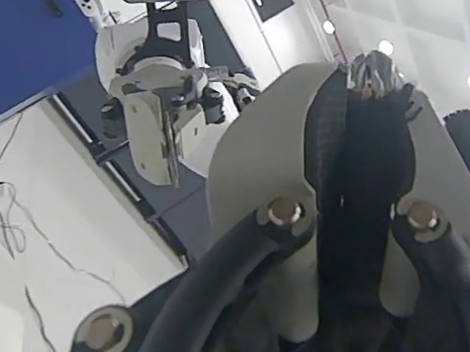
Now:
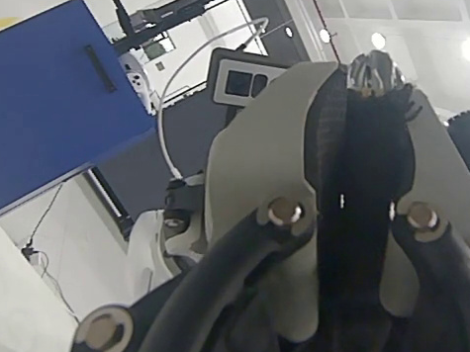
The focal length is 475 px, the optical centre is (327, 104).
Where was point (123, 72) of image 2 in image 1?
out of view
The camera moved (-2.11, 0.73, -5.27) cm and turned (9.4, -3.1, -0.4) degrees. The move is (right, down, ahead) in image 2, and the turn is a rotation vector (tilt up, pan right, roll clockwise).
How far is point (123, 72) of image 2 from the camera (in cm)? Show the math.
In image 1: out of view, so can't triangulate
Depth ≈ 125.6 cm
